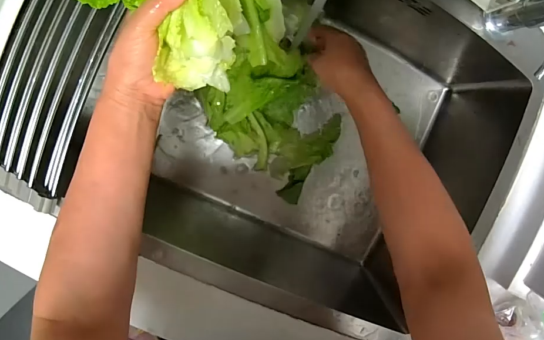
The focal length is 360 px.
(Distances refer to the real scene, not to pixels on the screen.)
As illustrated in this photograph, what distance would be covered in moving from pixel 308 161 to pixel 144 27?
350mm

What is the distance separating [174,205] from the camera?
0.553 metres

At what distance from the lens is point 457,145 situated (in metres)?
0.556

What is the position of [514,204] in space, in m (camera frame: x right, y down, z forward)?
(0.289, 0.029, 0.359)

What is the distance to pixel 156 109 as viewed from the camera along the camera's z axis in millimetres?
283

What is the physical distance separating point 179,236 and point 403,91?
0.423 meters

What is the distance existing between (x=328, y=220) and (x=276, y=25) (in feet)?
1.142

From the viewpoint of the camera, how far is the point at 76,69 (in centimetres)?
30.5

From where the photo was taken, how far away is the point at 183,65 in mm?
270

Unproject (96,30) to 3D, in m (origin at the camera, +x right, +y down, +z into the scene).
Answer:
(-0.165, -0.141, 0.301)

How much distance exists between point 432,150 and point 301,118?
0.774ft

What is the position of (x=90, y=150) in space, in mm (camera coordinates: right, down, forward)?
(-140, -19, 255)

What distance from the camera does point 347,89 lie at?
1.171 ft

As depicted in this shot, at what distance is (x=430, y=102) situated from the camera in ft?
1.770

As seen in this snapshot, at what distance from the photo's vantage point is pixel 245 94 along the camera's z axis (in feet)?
1.626

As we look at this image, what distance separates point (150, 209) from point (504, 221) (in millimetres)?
508

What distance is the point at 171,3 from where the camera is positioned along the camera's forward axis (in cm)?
22.8
